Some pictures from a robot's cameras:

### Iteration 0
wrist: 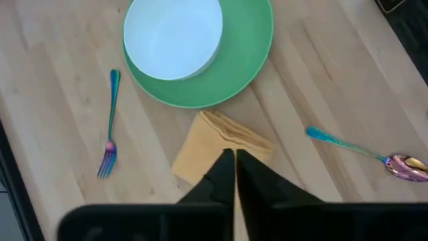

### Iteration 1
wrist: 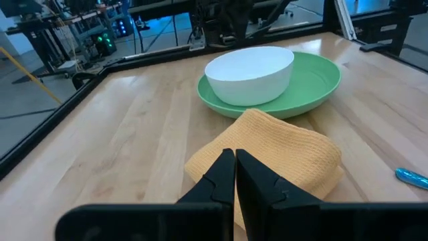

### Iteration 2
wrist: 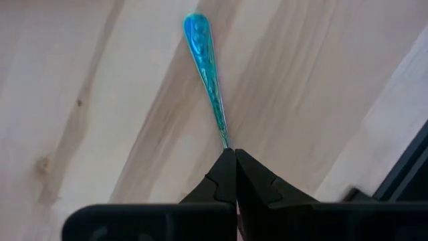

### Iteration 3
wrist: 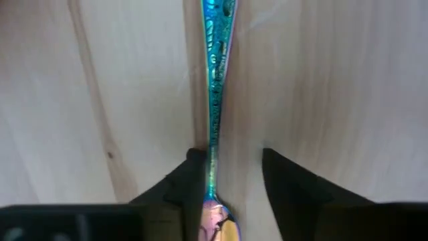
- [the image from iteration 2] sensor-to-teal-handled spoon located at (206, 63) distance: 142 mm
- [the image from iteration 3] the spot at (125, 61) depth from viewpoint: 79 mm
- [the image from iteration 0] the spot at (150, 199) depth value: 385 mm
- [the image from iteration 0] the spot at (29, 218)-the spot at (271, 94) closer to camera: the spot at (271, 94)
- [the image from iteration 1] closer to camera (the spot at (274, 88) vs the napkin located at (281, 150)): the napkin located at (281, 150)
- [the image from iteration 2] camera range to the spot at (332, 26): 143 mm
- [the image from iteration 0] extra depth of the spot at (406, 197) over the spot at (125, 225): 281 mm
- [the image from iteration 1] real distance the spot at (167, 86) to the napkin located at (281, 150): 395 mm
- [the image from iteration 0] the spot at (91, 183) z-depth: 407 mm
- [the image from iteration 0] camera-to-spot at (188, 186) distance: 375 mm
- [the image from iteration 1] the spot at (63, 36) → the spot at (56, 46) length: 268 mm
